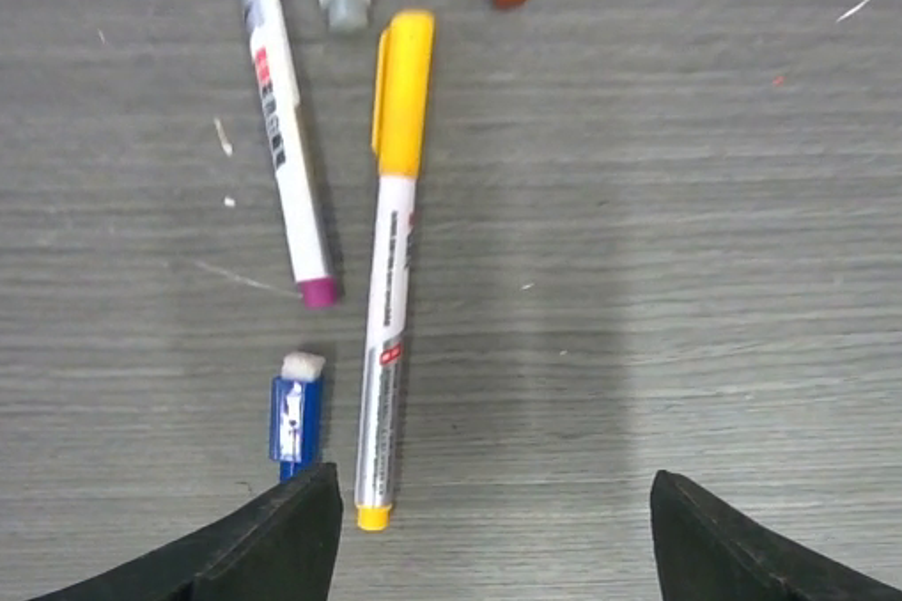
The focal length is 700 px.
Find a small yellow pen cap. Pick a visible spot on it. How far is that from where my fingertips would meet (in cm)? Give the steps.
Where the fingertips would meet: pixel (493, 480), depth ≈ 14.9 cm
Small yellow pen cap: pixel (406, 39), depth ≈ 17.9 cm
Ahead = object depth − fingertip depth = 17.9 − 14.9 = 3.0 cm
Right of the fingertips ≈ -2.3 cm
Down from the fingertips ≈ -11.0 cm
Total distance = √(ahead² + right² + down²) = √(3.0² + (-2.3)² + (-11.0)²) = 11.6 cm
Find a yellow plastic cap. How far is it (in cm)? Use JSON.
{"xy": [371, 518], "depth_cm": 20.0}
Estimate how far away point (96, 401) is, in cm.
20.2
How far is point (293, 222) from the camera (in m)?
0.186
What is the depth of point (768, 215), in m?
0.201
